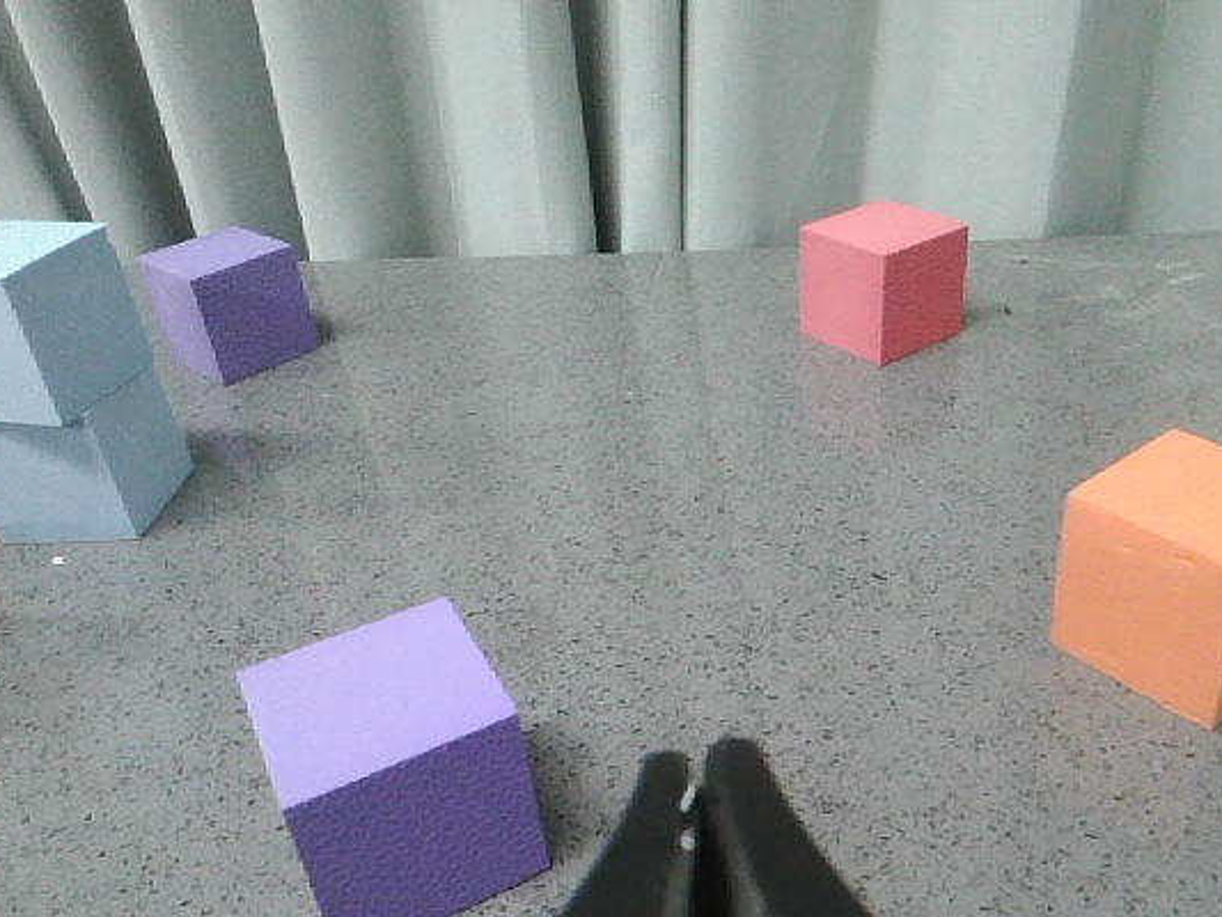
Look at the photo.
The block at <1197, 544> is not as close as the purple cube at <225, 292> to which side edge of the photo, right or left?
Left.
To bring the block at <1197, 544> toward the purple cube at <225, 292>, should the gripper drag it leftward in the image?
Yes.
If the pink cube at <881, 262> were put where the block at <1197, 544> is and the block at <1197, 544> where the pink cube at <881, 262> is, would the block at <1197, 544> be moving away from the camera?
Yes.
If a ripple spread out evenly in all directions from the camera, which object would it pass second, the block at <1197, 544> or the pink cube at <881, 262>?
The pink cube.
